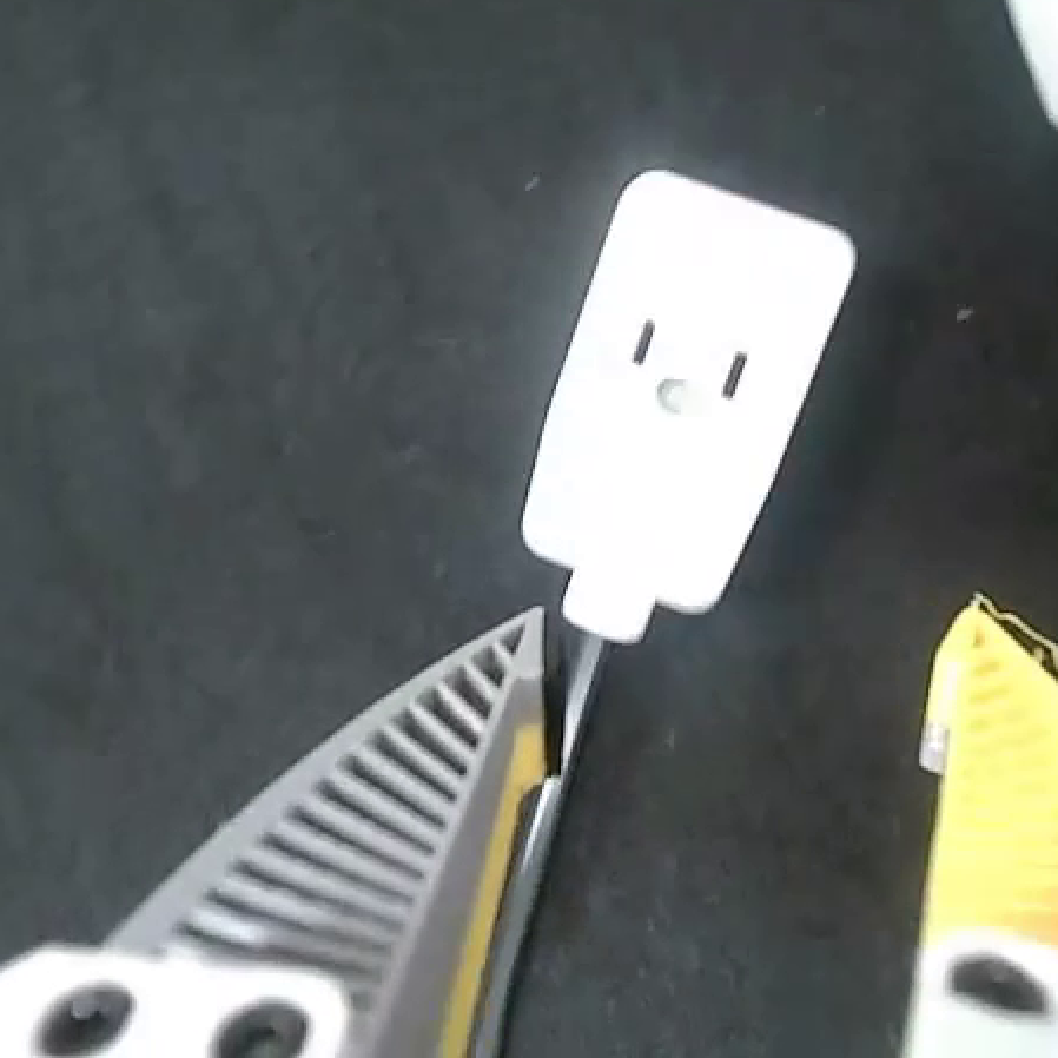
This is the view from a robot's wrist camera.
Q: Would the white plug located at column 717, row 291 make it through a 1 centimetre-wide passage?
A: No.
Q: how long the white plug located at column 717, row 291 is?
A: A ruler laid along the white plug located at column 717, row 291 would read about 5.8 centimetres.
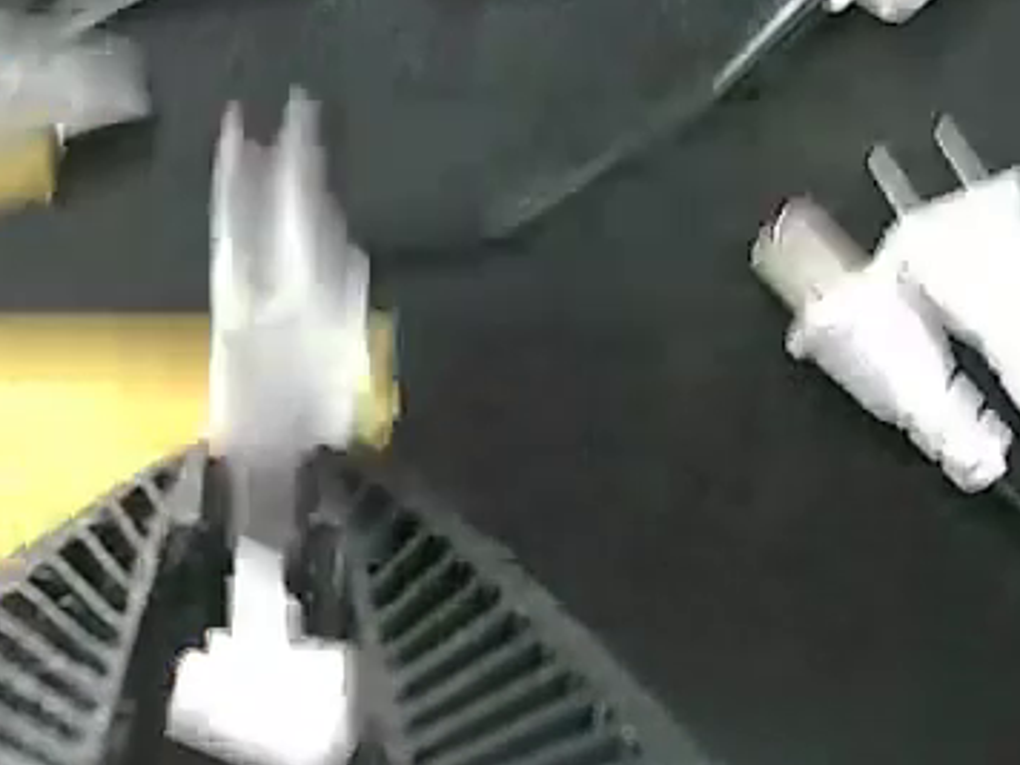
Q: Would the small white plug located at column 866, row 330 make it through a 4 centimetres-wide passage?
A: Yes.
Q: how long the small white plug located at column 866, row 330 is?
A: A ruler laid along the small white plug located at column 866, row 330 would read about 5.3 centimetres.
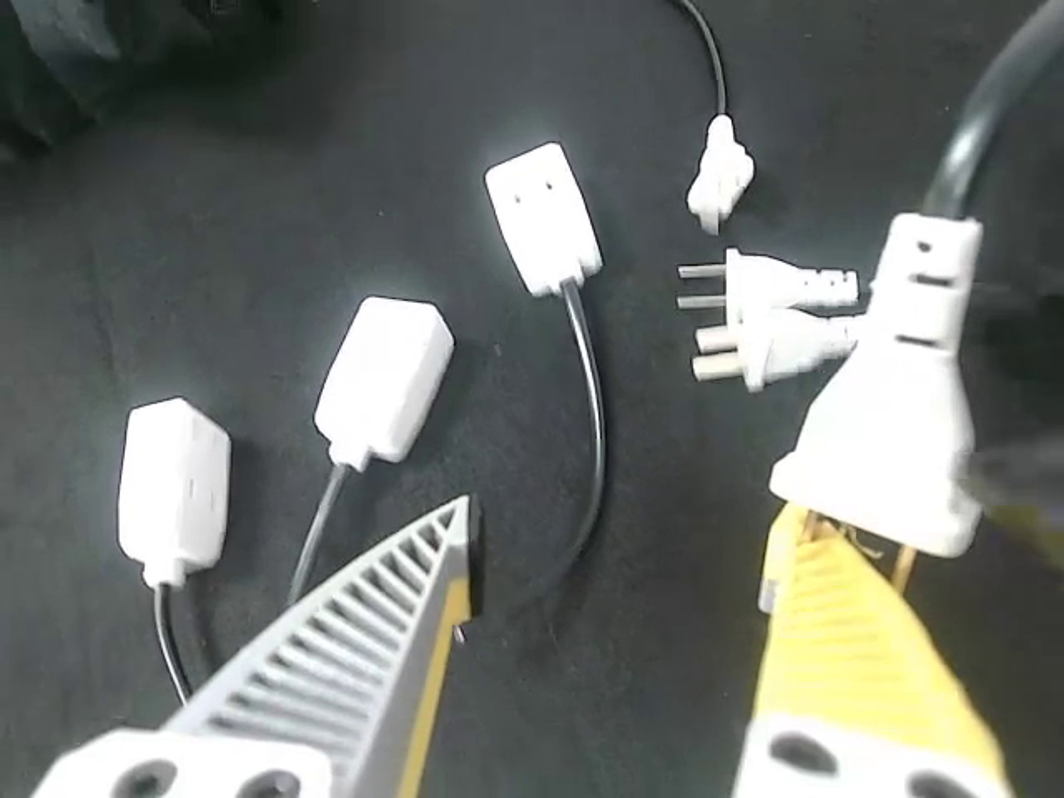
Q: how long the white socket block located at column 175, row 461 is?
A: A ruler laid along the white socket block located at column 175, row 461 would read about 6.6 centimetres.
